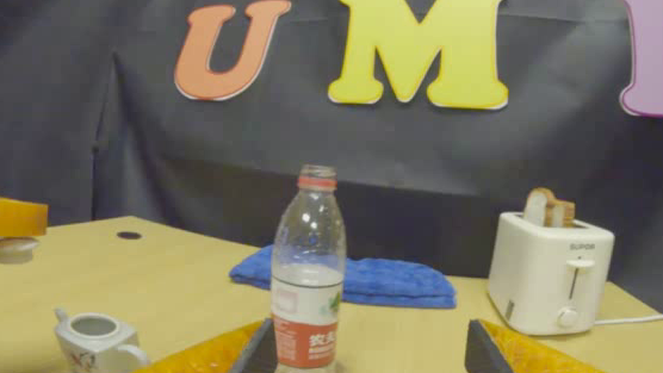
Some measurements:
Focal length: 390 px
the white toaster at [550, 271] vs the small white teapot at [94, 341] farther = the white toaster
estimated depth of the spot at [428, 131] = 686 mm
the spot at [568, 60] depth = 552 mm
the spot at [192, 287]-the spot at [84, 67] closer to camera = the spot at [192, 287]
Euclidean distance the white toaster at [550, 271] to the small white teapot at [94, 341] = 480 mm
